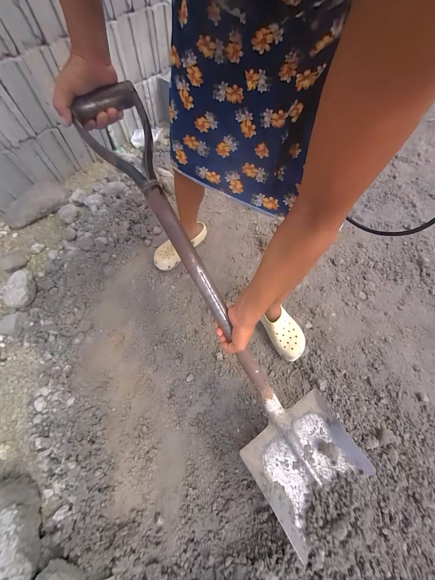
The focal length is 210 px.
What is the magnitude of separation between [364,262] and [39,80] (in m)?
1.429

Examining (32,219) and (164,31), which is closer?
(32,219)

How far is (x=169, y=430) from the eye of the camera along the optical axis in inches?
25.44

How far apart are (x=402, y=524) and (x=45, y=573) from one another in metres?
0.844

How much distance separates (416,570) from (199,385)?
664 millimetres

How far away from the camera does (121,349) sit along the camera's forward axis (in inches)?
29.44

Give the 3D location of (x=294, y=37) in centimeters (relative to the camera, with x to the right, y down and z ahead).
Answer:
(10.0, -32.9, 27.8)

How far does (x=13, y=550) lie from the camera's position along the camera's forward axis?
0.480 meters

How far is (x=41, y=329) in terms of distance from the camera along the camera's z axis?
0.734 m

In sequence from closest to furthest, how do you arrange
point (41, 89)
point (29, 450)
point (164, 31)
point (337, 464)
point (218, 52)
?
point (218, 52) → point (337, 464) → point (29, 450) → point (41, 89) → point (164, 31)

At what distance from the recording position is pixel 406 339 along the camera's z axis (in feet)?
2.573

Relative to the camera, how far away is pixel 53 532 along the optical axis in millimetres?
535

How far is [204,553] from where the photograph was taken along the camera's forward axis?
537 mm

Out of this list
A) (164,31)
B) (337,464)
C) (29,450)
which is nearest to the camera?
(337,464)

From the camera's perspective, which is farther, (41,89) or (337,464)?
(41,89)

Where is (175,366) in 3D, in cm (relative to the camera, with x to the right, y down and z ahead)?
(-14.2, 25.5, 71.9)

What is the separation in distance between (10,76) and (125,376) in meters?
1.085

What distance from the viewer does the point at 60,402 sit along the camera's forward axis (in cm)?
63.2

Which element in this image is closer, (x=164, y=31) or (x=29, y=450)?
(x=29, y=450)

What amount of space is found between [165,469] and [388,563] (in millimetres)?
573

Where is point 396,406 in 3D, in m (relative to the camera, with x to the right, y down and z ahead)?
(0.568, 0.370, 0.681)

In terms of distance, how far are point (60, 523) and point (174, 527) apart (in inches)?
11.26

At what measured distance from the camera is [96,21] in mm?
300
